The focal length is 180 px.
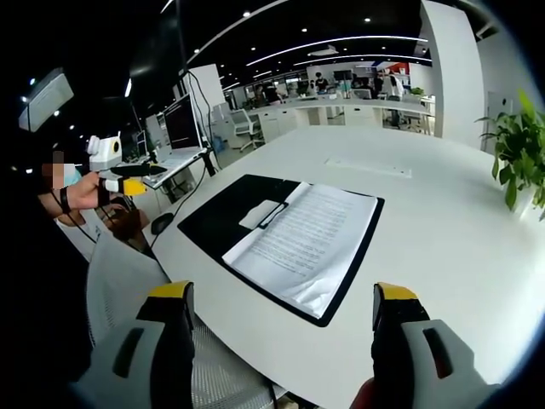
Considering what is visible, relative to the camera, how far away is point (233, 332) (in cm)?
21.1

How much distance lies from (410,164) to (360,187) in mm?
262

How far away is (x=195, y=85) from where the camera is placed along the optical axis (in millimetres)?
3265

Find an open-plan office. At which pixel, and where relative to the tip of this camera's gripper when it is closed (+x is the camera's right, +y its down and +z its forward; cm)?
(358, 84), offset (211.6, -341.4, 357.8)

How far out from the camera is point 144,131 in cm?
105.4

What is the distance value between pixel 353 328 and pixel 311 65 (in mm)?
6478

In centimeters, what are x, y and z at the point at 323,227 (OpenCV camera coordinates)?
(8.4, 3.8, 34.1)

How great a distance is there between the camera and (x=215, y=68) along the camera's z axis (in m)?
3.576

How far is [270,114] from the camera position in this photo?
8.995 feet

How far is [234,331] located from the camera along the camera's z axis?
8.37 inches

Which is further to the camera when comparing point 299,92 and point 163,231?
point 299,92

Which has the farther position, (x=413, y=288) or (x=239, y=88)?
(x=239, y=88)

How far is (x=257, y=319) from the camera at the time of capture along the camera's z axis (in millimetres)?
226

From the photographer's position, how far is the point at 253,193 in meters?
0.524

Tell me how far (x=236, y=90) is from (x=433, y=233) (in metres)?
5.875

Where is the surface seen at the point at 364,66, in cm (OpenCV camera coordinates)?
(228.1, -383.7, 335.0)

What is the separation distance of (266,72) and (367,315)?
631.8cm

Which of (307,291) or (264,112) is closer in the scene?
(307,291)
